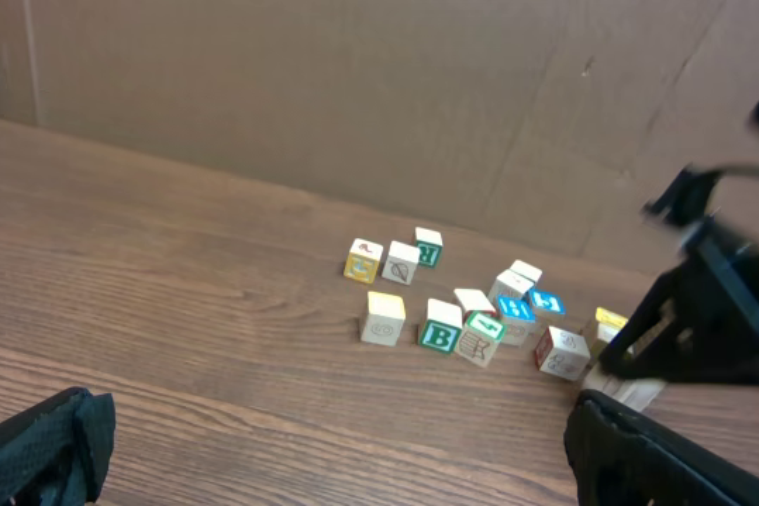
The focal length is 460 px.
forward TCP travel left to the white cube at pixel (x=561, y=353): 0.235 metres
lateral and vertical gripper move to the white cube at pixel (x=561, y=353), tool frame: 0.199 metres to the right / 0.170 metres down
